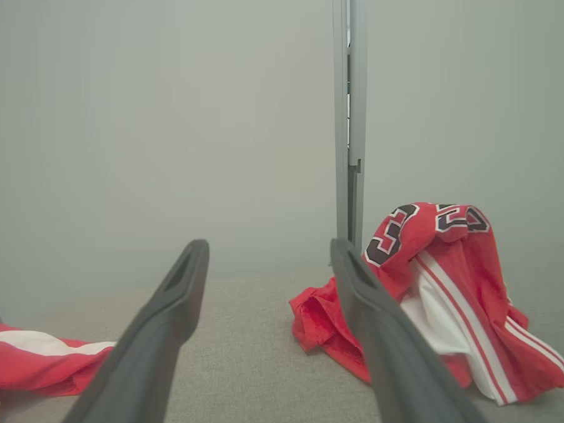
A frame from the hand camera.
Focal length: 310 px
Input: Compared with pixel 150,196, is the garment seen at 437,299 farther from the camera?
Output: No
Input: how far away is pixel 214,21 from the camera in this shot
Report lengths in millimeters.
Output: 626mm
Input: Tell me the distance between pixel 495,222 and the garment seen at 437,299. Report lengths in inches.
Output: 28.2in
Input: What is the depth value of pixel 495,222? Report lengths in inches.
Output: 33.0in
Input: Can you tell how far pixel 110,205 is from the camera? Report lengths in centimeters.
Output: 72.1cm
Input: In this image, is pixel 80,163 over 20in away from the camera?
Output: Yes
